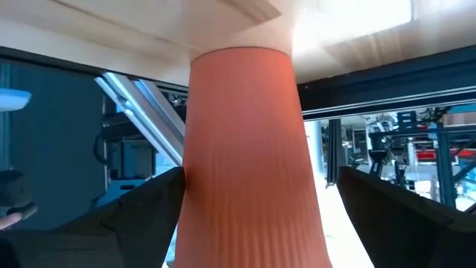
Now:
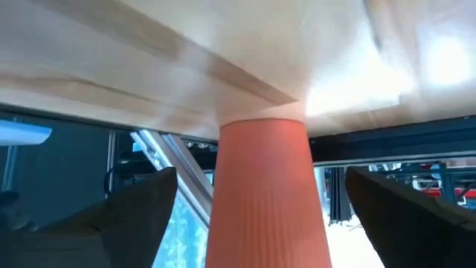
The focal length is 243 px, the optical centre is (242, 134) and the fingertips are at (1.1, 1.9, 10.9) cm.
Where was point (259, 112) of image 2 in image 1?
[235, 35]
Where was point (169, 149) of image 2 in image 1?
[143, 97]
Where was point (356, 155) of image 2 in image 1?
[354, 100]
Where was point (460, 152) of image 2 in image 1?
[461, 88]
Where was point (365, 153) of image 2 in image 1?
[364, 96]
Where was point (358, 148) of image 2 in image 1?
[357, 90]
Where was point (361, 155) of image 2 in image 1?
[360, 98]
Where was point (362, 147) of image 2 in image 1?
[361, 89]
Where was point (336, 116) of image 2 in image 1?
[333, 47]
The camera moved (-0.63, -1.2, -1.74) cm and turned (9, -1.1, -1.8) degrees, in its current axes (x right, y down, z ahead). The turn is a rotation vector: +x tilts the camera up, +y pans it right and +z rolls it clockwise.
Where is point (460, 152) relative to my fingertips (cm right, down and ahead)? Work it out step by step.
Same point in image 1: (461, 88)
Lens distortion: small
Corrected for the turn = (461, 88) rotated by (-9, 1.1, 1.8) degrees = (467, 133)
Shift in y = 133 − 152 = -19 px
Pixels from centre = 133 − 134 = -1 px
Depth = (focal length × move down − pixels from centre × move ahead) ÷ shift = (243 × (-1.2) − (-1) × (-1.74)) ÷ (-19) = (-291.6 − 1.74) ÷ (-19) = -293.34 ÷ (-19) = 15.4 cm
Right of the camera ≈ 14.0 cm
Down from the camera ≈ 1.2 cm
From the fingertips = (right, down, depth) − fingertips = (14.0, 1.2, 15.4) − (1.1, 1.9, 10.9) = (12.9, -0.7, 4.5) cm
Would closing now pinch that exact spot? no
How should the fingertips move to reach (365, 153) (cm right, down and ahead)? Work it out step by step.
Same point in image 1: (364, 96)
Lens distortion: small
Corrected for the turn = (364, 96) rotated by (-9, 1.1, 1.8) degrees = (369, 138)
Shift in y = 138 − 153 = -15 px
Pixels from centre = 138 − 134 = 4 px
Depth = (focal length × move down − pixels from centre × move ahead) ÷ shift = (243 × (-1.2) − 4 × (-1.74)) ÷ (-15) = (-291.6 − (-6.96)) ÷ (-15) = -284.64 ÷ (-15) = 19.0 cm
Right of the camera = (x − centre x) × depth ÷ focal length = (365 − 242) × 19.0 ÷ 243 = 9.6 cm
Down from the camera = (y − centre y) × depth ÷ focal length = (153 − 134) × 19.0 ÷ 243 = 1.5 cm
From the fingertips = (right, down, depth) − fingertips = (9.6, 1.5, 19.0) − (1.1, 1.9, 10.9) = (8.5, -0.4, 8.1) cm
Would closing now pinch that exact spot? no
